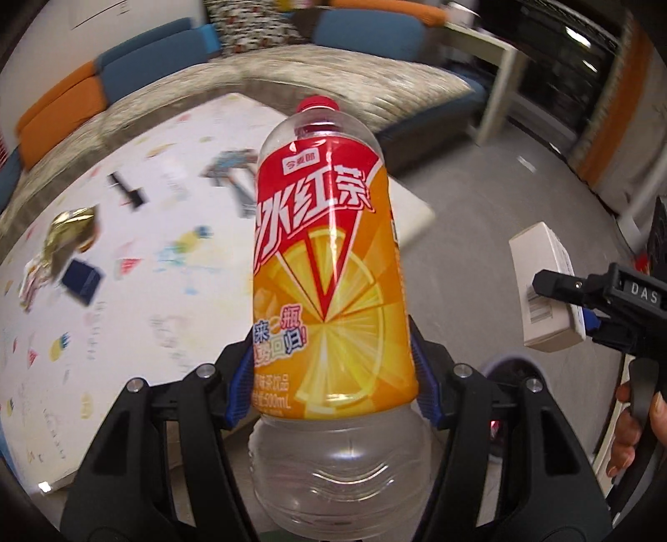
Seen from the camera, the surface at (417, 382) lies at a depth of 8 centimeters.
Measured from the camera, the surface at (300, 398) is 8 centimeters away.
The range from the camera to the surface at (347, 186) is 10 centimeters.
